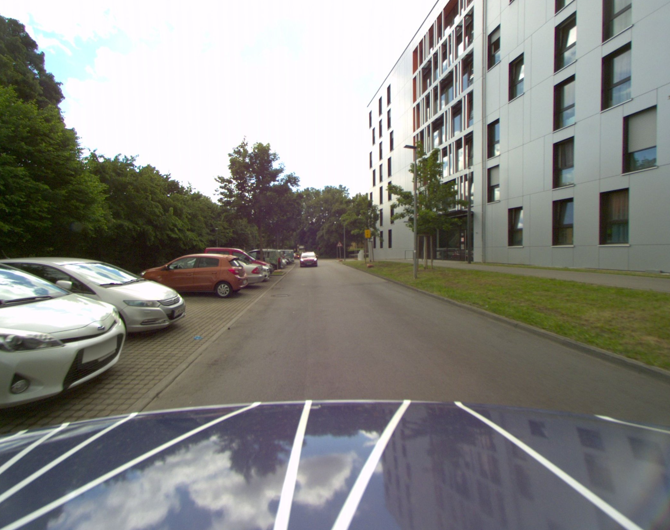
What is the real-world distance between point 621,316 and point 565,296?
176 cm

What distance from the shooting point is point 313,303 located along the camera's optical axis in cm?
953

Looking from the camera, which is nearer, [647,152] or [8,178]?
[8,178]

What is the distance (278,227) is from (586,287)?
134 feet

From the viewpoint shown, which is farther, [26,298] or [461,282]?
[461,282]

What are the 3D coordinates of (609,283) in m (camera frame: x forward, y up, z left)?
(9.44, -0.53, -8.03)

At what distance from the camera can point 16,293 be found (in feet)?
11.1

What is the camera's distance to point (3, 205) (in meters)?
9.21

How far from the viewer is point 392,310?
832cm

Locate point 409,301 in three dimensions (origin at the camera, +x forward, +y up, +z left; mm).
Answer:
(9624, -1169, -2325)

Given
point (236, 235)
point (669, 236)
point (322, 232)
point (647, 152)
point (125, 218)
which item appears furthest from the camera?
point (322, 232)

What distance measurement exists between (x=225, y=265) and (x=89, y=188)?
7802mm

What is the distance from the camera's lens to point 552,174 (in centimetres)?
1527

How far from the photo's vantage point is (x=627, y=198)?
41.8 ft

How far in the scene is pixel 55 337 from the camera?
2.79 m

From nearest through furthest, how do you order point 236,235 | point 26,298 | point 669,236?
1. point 26,298
2. point 669,236
3. point 236,235

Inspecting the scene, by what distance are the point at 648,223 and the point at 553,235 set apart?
12.2ft

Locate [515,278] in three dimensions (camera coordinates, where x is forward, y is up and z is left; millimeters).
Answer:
(11007, -468, -6315)

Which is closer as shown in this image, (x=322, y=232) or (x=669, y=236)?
(x=669, y=236)

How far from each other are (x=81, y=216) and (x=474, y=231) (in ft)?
73.1

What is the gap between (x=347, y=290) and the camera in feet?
40.3

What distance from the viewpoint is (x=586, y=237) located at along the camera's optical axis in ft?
45.5

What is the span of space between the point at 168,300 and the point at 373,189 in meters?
37.3
